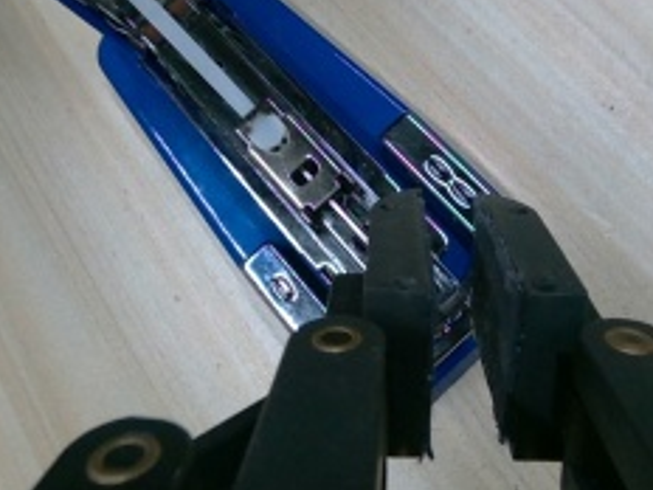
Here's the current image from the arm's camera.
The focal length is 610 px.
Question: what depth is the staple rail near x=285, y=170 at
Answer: About 14.3 cm.

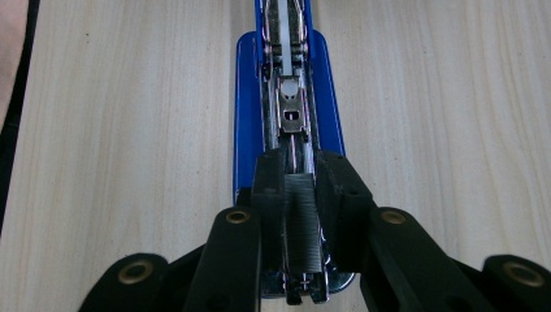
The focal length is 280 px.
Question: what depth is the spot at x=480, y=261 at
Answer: About 14.0 cm.

